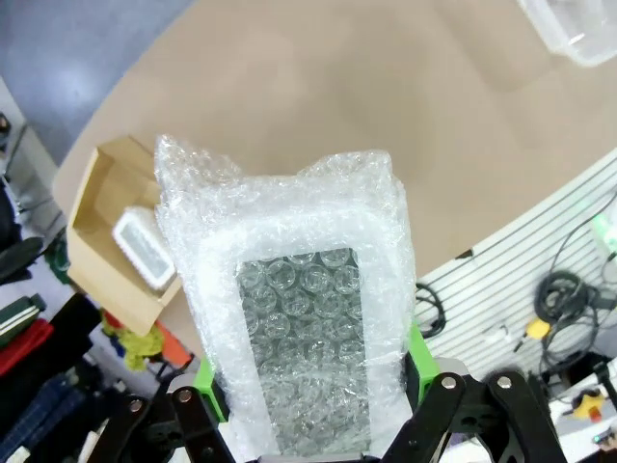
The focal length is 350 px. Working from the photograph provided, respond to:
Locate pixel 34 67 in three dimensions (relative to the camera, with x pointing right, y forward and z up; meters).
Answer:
(-1.577, 1.366, 0.970)

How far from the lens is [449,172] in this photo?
0.506 metres

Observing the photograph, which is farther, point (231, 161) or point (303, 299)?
point (231, 161)

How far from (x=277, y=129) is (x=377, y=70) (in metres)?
0.173

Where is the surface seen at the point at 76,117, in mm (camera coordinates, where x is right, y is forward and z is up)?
(-1222, 1466, 626)

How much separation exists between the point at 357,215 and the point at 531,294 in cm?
82.4

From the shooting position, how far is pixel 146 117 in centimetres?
52.3

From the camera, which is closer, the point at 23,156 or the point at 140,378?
the point at 23,156

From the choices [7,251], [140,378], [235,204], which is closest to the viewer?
[235,204]

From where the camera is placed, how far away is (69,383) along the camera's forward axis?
1.125 metres

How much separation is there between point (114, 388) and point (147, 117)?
8.412 ft

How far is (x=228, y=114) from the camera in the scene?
509 mm

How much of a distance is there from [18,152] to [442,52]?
2.331m

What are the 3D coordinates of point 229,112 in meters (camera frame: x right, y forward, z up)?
(-0.125, 0.507, 0.192)

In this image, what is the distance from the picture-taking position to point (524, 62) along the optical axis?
0.413 m

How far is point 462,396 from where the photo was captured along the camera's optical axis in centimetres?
9.5

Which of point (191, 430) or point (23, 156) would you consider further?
point (23, 156)

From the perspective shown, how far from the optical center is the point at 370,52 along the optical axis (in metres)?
0.446

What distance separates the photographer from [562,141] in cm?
45.3

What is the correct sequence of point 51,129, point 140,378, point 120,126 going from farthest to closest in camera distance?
point 140,378 > point 51,129 > point 120,126

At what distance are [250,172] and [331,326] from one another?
0.462 metres

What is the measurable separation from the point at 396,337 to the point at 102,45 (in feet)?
6.067

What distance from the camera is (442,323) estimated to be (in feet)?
2.527
